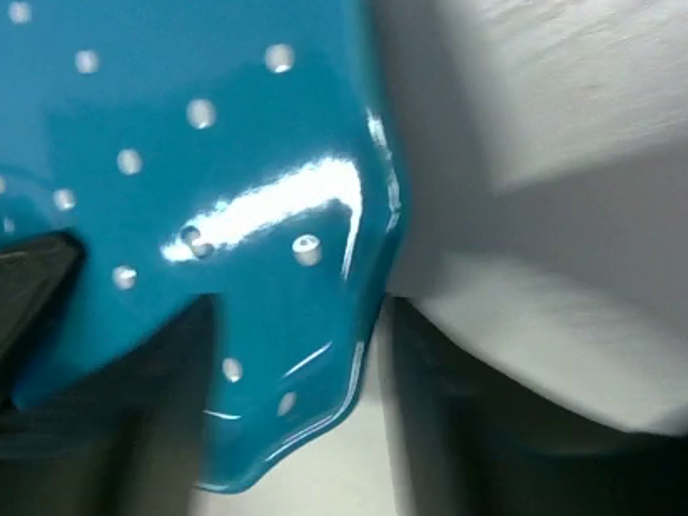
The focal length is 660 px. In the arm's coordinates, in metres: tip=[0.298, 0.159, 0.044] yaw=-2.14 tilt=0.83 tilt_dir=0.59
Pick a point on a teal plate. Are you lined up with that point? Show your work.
Teal plate: pixel (136, 64)
Spot straight below the gripper: (351, 275)
Gap right in the picture: about -0.079 m
Gap up in the picture: about 0.036 m
Picture right, in the arm's axes = (cos(yaw), sin(yaw)) = (cos(-2.14), sin(-2.14)) = (-0.539, -0.842)
Picture up, in the arm's axes = (-sin(yaw), cos(yaw)) = (0.842, -0.539)
Move = gap right * picture right + gap up * picture up = -0.079 * (-0.539, -0.842) + 0.036 * (0.842, -0.539) = (0.073, 0.047) m
Target = tip + move = (0.298, 0.159) + (0.073, 0.047) = (0.371, 0.206) m
Length of the move = sqrt(0.073^2 + 0.047^2) = 0.087 m
Lined up (within 0.02 m)? 0.087 >= 0.02, so no
